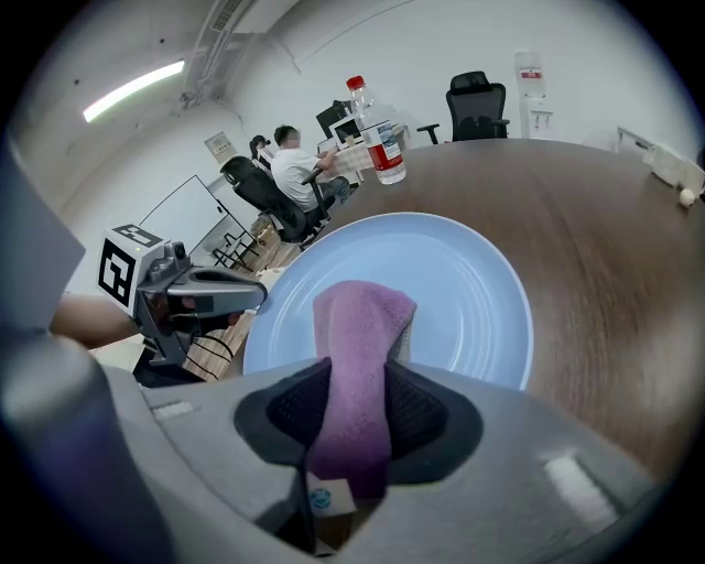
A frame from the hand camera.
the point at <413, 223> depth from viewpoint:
7.2 inches.
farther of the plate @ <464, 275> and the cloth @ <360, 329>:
The plate.
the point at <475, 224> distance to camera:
6.7 inches.
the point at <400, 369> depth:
3.2 inches.
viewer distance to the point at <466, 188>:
8.6 inches.
